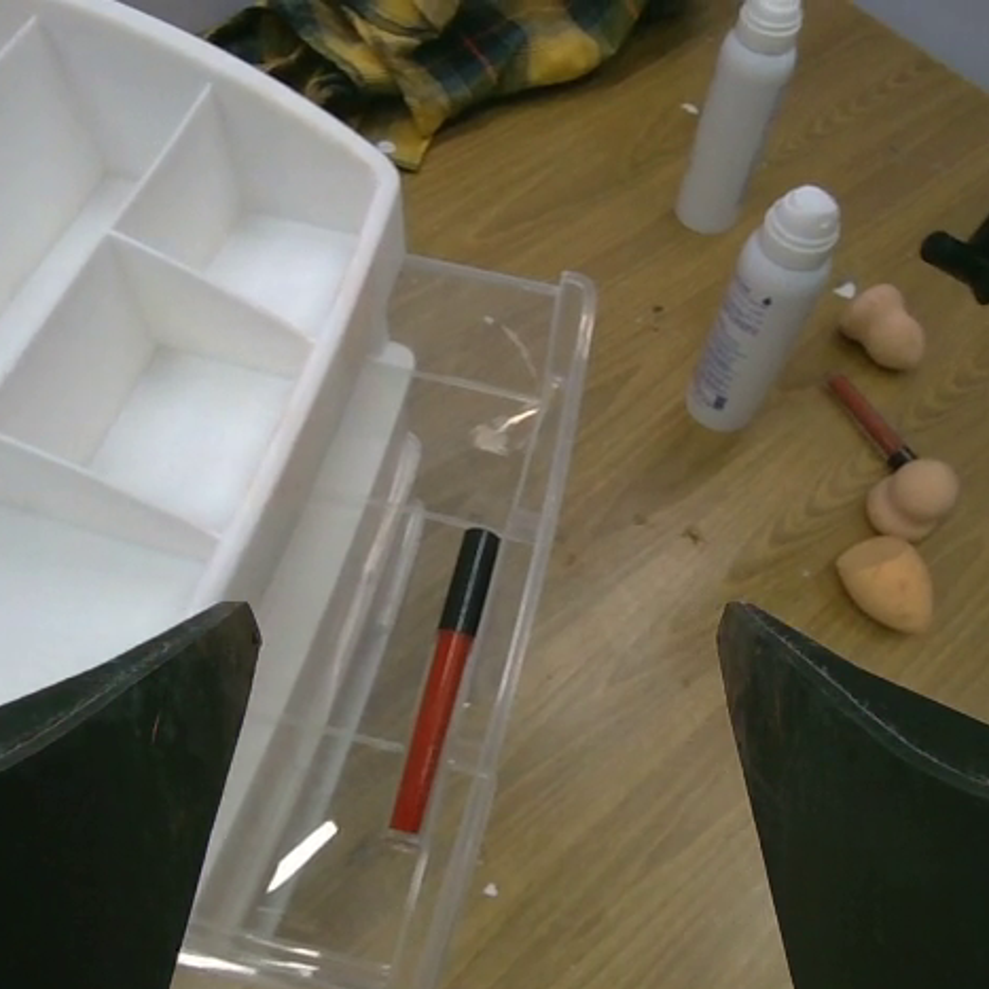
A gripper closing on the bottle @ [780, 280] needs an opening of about 4.1 cm.
